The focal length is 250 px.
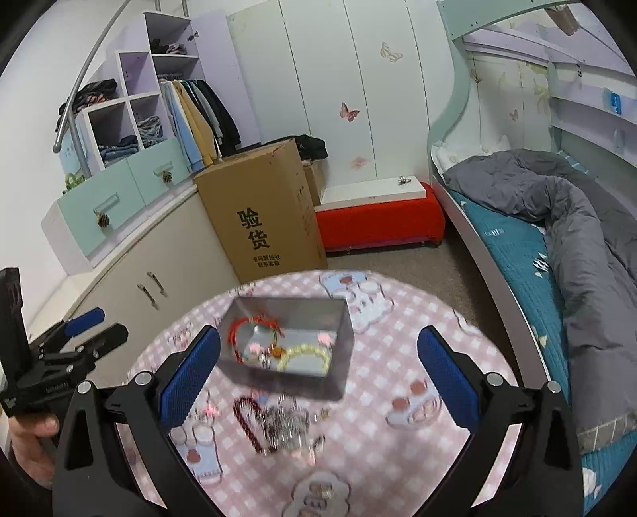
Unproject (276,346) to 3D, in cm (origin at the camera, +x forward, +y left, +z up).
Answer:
(29.6, 5.2, -11.0)

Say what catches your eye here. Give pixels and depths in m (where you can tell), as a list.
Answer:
- pink checked cloth [398, 358]: 0.246 m
- yellow bead bracelet [306, 350]
- red string bracelet [239, 330]
- grey metal box [339, 314]
- dark red bead bracelet [247, 418]

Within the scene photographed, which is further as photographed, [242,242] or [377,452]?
[242,242]

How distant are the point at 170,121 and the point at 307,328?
1.26 metres

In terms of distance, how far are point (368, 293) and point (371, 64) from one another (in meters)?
1.49

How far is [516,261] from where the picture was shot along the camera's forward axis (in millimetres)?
644

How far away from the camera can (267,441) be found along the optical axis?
0.20 meters

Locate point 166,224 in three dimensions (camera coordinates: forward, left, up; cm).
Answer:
(85.9, 61.5, 13.9)

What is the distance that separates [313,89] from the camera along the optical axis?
1276 millimetres

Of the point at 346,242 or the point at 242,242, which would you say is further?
the point at 346,242

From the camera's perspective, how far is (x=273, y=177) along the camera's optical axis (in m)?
0.95

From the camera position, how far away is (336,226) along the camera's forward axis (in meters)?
1.44

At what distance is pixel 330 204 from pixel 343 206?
0.266 feet

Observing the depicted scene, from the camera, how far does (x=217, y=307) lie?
0.39 meters

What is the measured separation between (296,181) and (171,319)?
0.82 metres

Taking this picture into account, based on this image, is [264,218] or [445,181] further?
[445,181]

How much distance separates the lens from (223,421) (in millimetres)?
222

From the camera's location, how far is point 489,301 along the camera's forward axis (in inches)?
39.98
